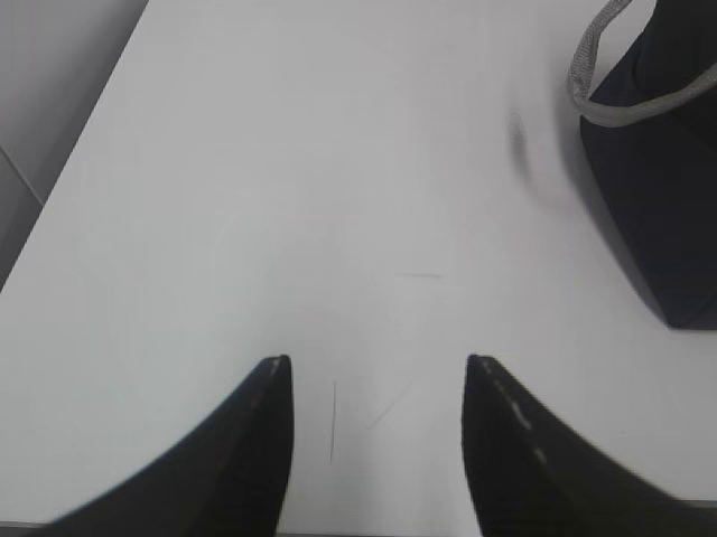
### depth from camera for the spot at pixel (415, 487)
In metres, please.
0.336 m

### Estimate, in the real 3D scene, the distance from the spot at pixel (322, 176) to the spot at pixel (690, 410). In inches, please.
12.8 in

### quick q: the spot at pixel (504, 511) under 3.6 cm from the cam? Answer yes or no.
No

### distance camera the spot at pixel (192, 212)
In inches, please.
18.3 in

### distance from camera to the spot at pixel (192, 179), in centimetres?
48.5 cm

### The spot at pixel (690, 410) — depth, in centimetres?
36.3 cm

